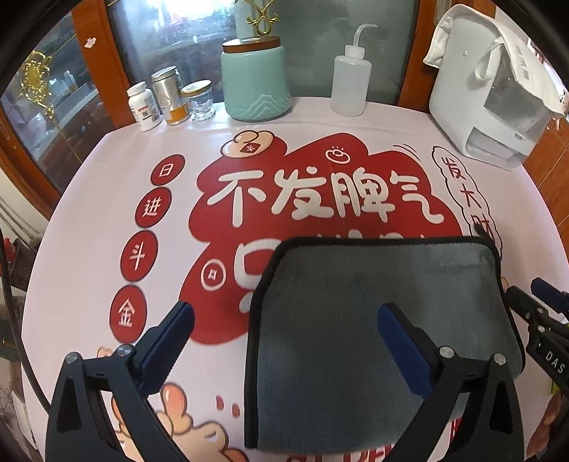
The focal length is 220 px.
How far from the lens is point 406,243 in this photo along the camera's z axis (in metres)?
0.200

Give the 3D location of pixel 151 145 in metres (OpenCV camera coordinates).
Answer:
(-0.235, -0.155, 0.321)

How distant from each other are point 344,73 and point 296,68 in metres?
0.137

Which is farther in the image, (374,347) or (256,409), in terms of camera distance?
(374,347)

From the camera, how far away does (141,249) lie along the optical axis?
21.4 centimetres

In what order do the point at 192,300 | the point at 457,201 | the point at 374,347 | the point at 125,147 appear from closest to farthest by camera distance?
the point at 374,347, the point at 192,300, the point at 457,201, the point at 125,147

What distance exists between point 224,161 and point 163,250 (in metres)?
0.142

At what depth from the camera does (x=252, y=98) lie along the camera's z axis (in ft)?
0.945

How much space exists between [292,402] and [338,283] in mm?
109

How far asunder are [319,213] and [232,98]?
0.765 ft

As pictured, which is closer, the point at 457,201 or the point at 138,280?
the point at 138,280

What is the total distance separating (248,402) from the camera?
0.135 meters

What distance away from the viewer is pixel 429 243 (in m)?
0.199

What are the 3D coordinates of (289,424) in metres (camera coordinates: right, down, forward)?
(0.004, 0.150, 0.123)

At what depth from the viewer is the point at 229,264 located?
0.204 m

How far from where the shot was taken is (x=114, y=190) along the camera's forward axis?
0.882 ft

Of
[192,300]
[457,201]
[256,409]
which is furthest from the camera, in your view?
[457,201]

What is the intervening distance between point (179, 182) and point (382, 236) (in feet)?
0.839

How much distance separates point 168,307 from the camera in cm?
18.0

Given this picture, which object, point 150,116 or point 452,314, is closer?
point 452,314

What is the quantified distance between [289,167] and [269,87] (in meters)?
0.138

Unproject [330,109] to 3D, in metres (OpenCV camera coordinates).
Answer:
(0.084, -0.224, 0.355)

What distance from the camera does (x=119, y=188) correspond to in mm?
270
